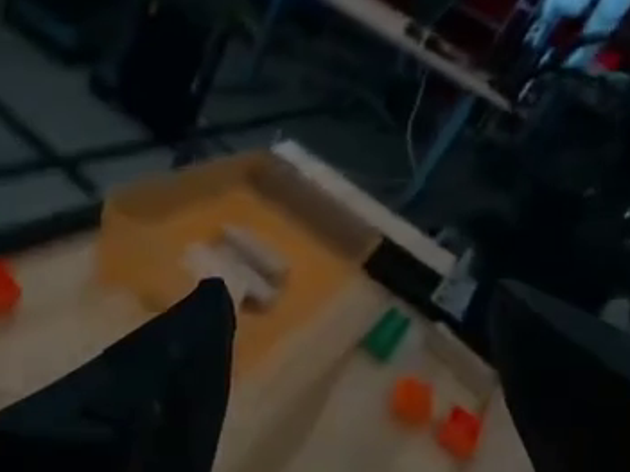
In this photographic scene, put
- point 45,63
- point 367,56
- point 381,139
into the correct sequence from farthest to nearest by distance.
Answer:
point 367,56 → point 381,139 → point 45,63

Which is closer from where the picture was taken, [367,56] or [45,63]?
[45,63]

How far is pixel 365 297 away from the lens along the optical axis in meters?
0.66

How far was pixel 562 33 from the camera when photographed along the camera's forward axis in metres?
2.44

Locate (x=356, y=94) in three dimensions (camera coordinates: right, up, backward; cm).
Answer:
(28.2, 97.7, -395.5)

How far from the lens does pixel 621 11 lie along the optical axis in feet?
7.32

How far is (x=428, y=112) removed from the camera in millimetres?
3344

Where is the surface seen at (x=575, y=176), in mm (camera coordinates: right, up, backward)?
(178, 41, -396)

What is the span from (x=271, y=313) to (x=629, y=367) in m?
0.49

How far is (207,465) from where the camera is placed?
0.09 m

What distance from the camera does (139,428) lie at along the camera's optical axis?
6.2 cm

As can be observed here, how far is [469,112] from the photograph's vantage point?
2.91 metres

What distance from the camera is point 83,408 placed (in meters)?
0.06

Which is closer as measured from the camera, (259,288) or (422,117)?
(259,288)

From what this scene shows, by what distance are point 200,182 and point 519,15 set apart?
342.0 cm

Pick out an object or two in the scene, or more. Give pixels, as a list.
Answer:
- orange tray (180, 243)

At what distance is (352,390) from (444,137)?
2.62 meters

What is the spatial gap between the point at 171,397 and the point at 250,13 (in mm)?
4130
